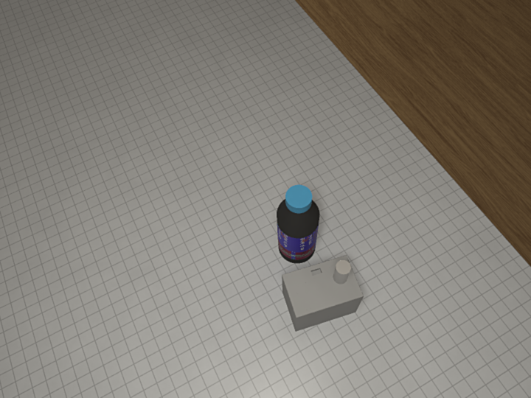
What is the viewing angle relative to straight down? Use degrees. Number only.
29
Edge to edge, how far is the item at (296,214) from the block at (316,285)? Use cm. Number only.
3.1
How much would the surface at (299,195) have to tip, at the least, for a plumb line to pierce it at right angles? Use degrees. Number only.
0
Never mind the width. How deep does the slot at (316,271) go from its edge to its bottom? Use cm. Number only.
0.4
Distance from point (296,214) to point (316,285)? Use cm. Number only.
8.9
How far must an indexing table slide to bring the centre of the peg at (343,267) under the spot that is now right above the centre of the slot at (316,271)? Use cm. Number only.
2.9
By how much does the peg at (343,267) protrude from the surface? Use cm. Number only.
3.5
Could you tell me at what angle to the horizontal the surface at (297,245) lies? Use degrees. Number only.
90
